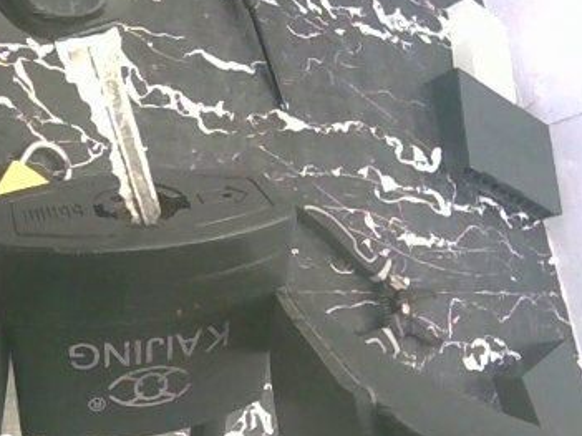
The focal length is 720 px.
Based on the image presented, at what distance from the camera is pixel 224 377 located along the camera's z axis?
140 millimetres

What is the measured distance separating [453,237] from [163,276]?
0.55 metres

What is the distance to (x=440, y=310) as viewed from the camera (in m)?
0.60

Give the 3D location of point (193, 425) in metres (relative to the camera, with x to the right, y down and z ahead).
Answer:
(-0.020, 0.041, 0.142)

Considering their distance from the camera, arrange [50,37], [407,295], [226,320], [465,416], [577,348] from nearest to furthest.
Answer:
[465,416]
[50,37]
[226,320]
[407,295]
[577,348]

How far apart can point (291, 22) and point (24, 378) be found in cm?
48.4

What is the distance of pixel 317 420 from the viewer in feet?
0.35

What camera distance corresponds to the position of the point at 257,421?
43.1cm

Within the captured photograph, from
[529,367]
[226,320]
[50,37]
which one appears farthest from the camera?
[529,367]

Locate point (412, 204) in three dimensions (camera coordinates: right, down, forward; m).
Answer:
(0.095, -0.011, 0.617)

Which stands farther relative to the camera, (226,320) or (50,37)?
(226,320)

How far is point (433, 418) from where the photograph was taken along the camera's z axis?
0.08 m

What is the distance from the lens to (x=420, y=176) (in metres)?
0.64

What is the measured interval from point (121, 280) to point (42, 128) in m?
0.28

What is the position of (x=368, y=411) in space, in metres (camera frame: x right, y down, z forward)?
(0.008, 0.022, 0.086)

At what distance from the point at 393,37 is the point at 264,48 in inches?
7.32

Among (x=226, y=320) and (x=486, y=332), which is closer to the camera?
(x=226, y=320)

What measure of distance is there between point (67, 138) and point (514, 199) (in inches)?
18.72

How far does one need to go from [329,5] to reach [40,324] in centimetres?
53.9

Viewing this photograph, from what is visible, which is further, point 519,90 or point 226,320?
point 519,90

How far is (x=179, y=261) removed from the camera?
122 millimetres

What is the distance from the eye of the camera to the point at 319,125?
1.833ft

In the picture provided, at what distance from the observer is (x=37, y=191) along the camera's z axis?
13.1cm
